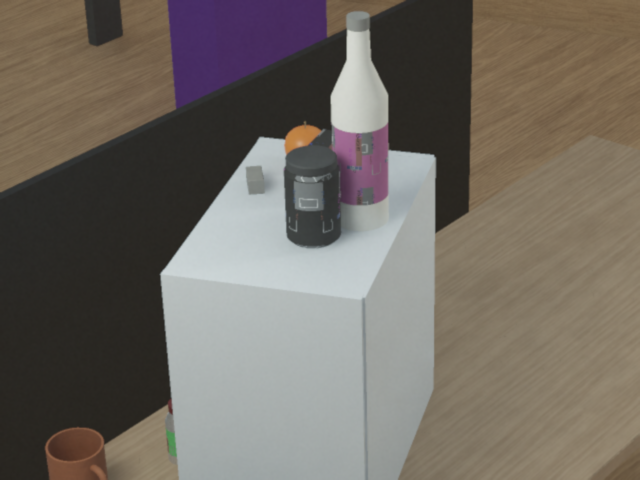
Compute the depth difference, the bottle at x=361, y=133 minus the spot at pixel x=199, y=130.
roughly -0.80m

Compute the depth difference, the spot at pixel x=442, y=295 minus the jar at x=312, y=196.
roughly 0.73m

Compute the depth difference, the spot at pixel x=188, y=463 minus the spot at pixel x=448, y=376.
roughly -0.37m

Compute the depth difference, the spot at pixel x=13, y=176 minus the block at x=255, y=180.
roughly 2.43m

